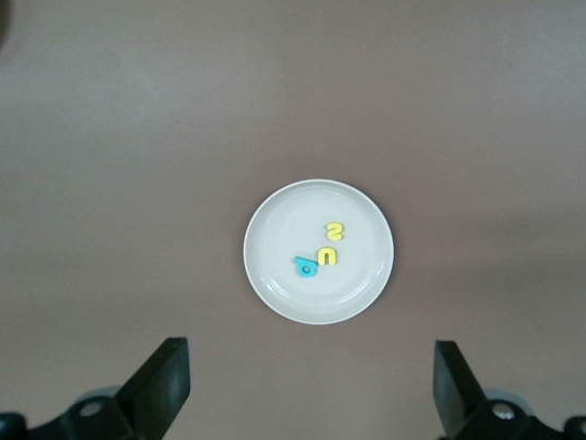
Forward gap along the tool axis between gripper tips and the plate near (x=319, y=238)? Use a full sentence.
For the fingertips to be even with the plate near (x=319, y=238), the arm must advance 0.403 m.

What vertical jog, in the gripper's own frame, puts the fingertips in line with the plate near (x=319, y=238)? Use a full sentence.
The up/down offset of the plate near (x=319, y=238) from the tool axis, in the end effector's frame, is 0.043 m down.

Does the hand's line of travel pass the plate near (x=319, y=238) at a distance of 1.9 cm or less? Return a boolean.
false

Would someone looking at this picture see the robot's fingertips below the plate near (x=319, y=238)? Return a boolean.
True.

